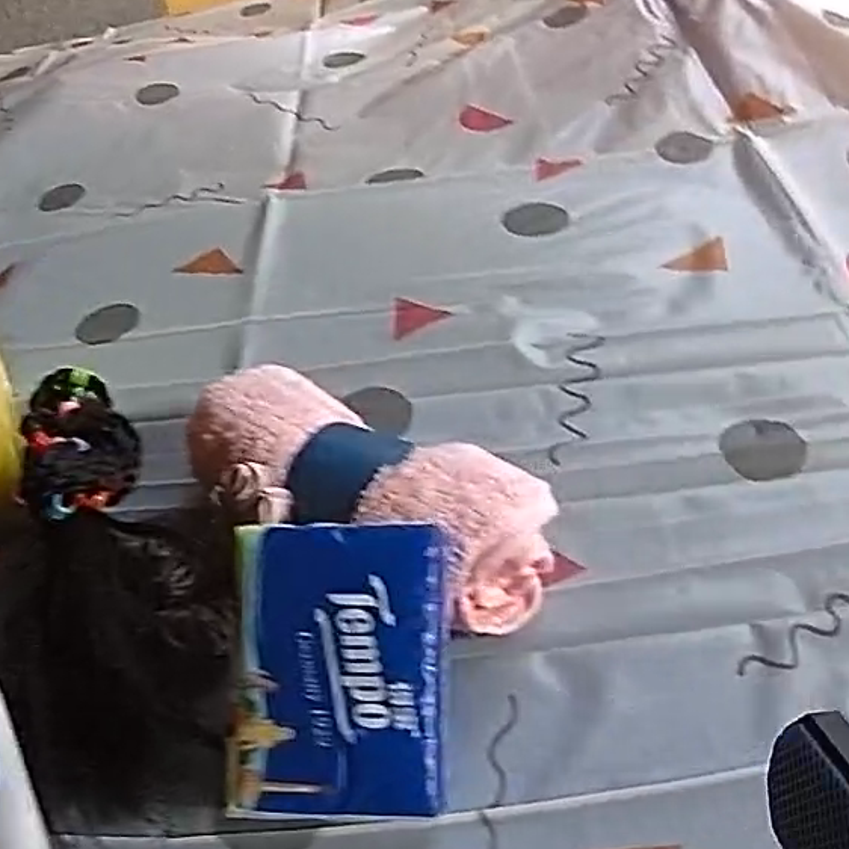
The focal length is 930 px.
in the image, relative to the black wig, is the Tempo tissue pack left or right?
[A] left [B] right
B
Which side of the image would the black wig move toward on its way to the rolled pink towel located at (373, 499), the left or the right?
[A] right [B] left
A
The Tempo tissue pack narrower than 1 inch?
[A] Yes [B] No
B
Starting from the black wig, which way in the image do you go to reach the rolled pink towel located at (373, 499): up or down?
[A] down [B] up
B
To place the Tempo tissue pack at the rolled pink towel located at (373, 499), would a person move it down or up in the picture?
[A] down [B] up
B
